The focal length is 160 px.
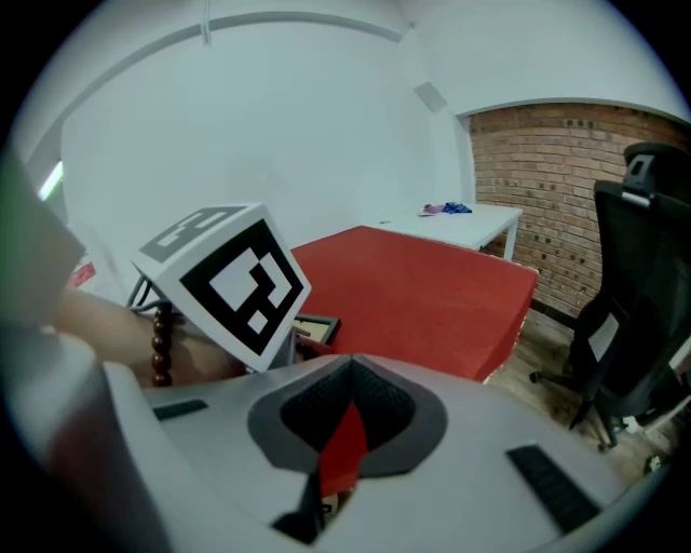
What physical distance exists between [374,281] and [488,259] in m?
0.290

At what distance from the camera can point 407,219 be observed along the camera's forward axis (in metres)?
0.810

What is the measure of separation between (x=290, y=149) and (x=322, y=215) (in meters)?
0.354

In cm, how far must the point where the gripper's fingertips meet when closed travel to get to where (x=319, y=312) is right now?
20.6

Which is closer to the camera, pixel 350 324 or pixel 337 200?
pixel 350 324

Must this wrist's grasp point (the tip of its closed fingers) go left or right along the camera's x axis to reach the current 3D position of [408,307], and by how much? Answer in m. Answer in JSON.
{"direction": "right", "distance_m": 0.109}

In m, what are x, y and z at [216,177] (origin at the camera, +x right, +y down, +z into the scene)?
(-0.578, -0.424, 0.533)

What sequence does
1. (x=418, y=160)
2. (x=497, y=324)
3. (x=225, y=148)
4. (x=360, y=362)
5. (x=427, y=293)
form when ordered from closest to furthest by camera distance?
(x=360, y=362), (x=497, y=324), (x=427, y=293), (x=225, y=148), (x=418, y=160)

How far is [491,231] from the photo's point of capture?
46.5 cm

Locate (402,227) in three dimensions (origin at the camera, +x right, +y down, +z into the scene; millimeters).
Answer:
(240, -213, 699)

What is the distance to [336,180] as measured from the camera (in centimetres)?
76.2

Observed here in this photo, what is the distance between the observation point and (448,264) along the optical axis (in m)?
0.352

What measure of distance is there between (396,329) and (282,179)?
773mm

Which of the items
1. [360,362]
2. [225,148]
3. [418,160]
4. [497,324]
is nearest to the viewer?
[360,362]

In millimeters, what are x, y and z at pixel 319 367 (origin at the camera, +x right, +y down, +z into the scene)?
(-17, 53, 85)

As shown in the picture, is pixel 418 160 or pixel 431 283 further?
pixel 418 160

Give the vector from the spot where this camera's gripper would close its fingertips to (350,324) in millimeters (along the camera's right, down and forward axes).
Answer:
(9, 30, 156)

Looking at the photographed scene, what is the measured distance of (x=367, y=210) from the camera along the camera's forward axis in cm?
88.4

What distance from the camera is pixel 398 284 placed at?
330 mm

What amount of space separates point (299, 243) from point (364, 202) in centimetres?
42.0

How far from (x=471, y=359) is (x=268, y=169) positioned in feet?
2.956

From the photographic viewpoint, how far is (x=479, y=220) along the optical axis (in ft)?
1.941

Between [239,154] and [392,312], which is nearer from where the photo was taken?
[392,312]

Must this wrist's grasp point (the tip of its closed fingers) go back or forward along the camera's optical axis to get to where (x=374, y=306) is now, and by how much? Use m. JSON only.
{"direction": "forward", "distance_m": 0.183}

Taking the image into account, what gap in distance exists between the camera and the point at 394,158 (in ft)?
2.759

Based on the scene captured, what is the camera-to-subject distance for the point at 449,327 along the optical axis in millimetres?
208

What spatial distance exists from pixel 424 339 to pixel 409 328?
29 mm
